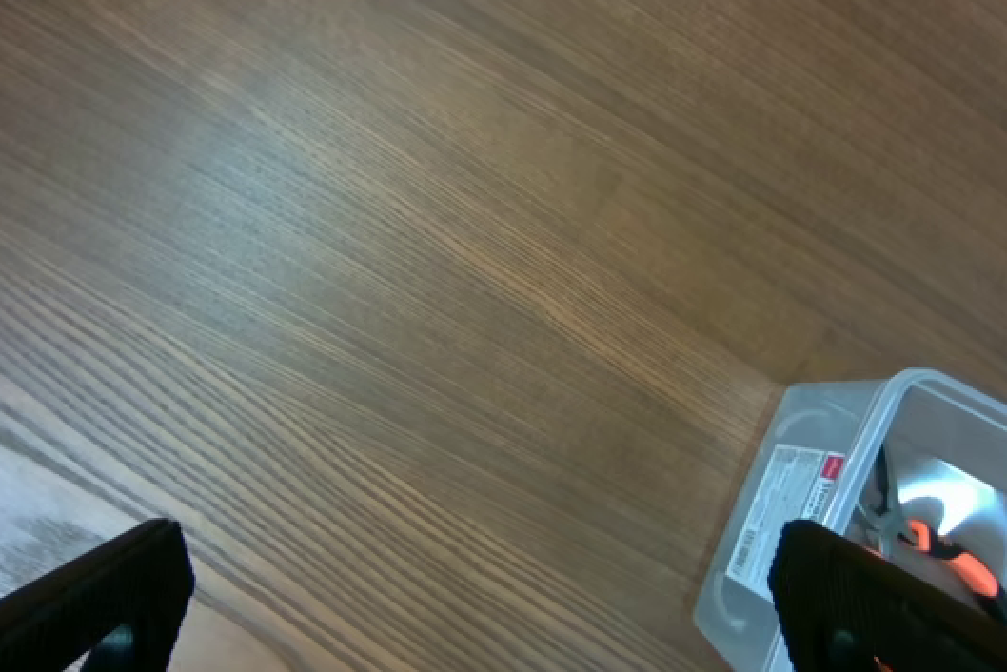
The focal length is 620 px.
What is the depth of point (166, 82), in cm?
34.4
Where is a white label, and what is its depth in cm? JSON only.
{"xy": [804, 469], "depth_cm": 32.3}
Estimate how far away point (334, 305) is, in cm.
35.0
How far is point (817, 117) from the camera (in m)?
0.399
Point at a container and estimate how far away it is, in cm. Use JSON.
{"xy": [994, 478], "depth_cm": 39.6}
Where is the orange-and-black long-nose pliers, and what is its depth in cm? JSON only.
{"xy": [886, 520], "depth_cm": 37.5}
